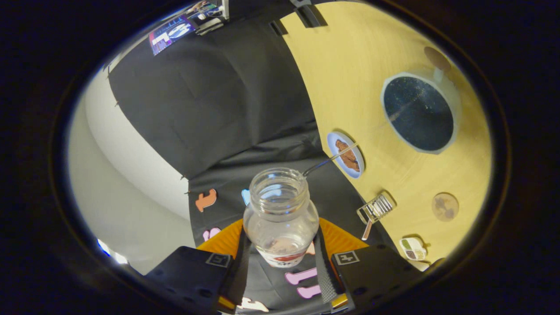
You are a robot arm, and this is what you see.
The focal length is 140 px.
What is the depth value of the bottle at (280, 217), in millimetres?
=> 86 millimetres
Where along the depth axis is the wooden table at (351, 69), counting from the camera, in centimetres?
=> 22.1 centimetres
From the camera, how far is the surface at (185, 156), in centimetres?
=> 117.6 centimetres
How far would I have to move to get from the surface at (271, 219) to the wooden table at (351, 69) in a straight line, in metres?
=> 0.330 metres
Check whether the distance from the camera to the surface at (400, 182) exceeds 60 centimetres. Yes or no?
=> no
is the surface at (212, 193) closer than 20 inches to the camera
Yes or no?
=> no
